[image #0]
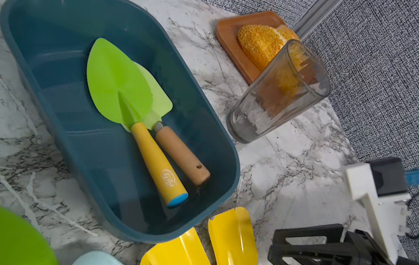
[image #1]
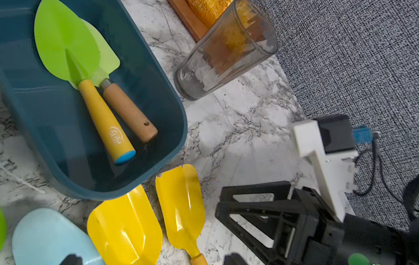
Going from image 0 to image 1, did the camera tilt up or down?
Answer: down
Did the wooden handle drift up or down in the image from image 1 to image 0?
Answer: down
